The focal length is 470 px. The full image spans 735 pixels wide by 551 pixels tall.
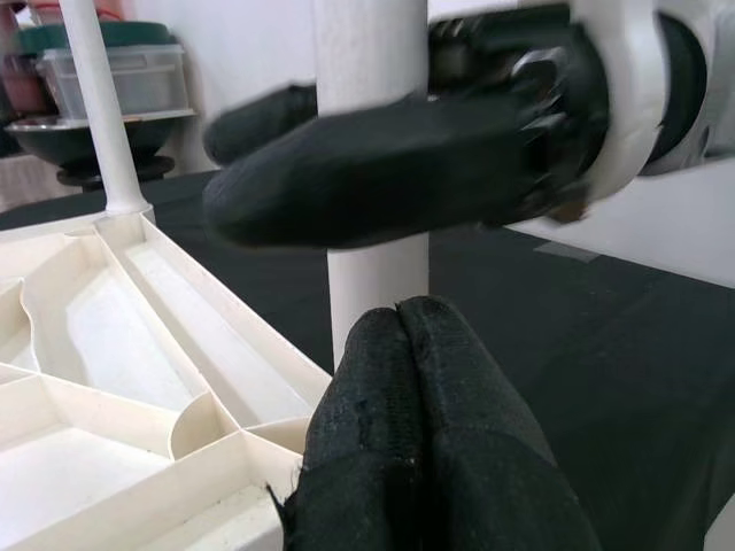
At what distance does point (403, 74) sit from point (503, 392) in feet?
0.30

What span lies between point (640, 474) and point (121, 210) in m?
0.53

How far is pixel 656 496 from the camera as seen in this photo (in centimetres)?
22.7

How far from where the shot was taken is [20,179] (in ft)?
3.70

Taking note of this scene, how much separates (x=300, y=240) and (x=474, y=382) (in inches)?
1.66

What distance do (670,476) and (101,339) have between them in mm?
356

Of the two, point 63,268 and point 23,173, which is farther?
point 23,173

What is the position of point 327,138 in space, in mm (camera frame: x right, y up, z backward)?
(-9, 25, -83)

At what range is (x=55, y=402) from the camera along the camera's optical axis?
24.6 centimetres

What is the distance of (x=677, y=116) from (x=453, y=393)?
120mm

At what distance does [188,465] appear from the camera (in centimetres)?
16.8

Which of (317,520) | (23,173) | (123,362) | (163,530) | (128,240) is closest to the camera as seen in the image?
(317,520)

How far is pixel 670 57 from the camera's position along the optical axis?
0.405 feet

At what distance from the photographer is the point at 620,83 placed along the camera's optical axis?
0.388 feet

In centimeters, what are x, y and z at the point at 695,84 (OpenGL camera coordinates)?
(8.9, 5.5, -13.1)

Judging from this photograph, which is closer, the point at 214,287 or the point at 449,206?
the point at 449,206

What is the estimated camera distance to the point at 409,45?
121 mm

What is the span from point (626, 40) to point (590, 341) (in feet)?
0.89

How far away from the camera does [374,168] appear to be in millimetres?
84

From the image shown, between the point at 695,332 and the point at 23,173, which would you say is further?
the point at 23,173

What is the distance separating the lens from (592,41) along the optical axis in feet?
0.39

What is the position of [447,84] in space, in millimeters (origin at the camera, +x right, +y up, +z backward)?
(19, 56, -132)

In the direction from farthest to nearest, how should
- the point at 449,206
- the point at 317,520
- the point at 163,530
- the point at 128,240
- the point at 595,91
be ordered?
the point at 128,240 > the point at 163,530 > the point at 595,91 > the point at 449,206 > the point at 317,520
